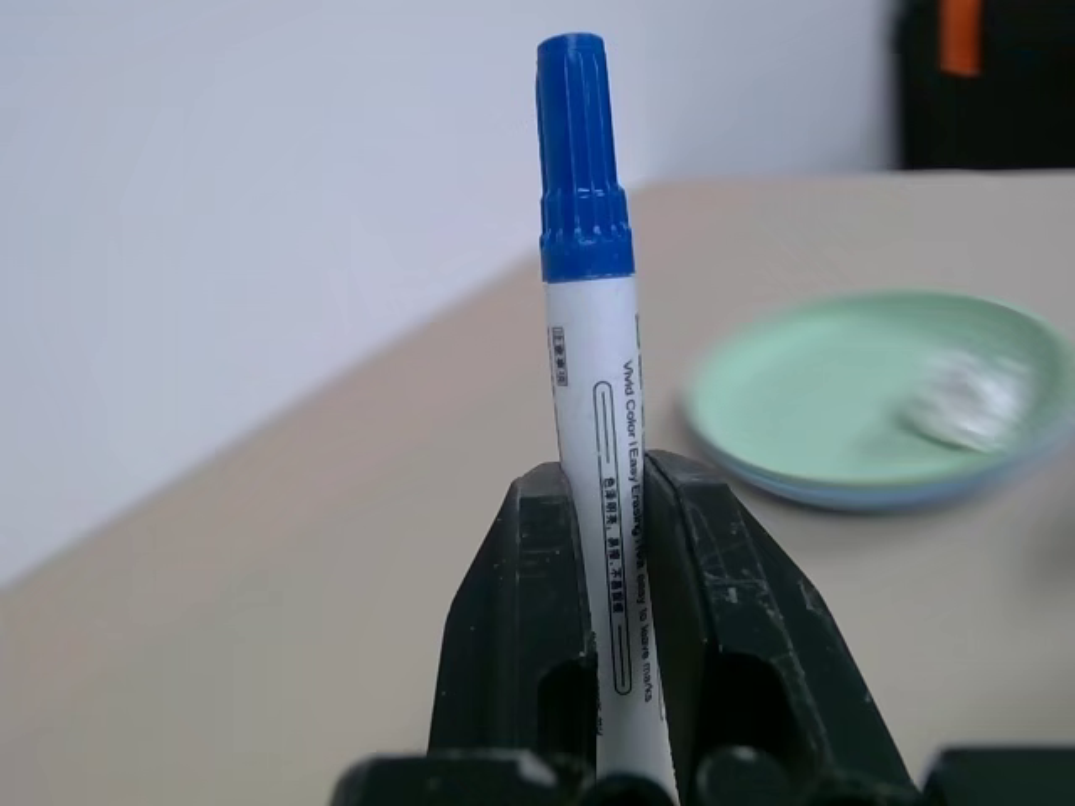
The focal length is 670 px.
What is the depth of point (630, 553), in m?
0.092
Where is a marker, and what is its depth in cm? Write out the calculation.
Position in the image: (588, 256)
Edges: (556, 418), (643, 412)
Apparent size = √((643 - 556)² + (418 - 412)²) = 87 px
Real size ≈ 1.2 cm
Distance from the camera = focal length × real size / apparent size = 670 × 1.2 / 87 = 9.2 cm
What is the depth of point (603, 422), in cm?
9.0
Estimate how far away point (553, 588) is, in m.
0.067
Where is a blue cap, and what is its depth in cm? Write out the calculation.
Position in the image: (583, 200)
Edges: (567, 34), (589, 278)
Apparent size = √((589 - 567)² + (278 - 34)²) = 245 px
Real size ≈ 3.1 cm
Distance from the camera = focal length × real size / apparent size = 670 × 3.1 / 245 = 8.5 cm
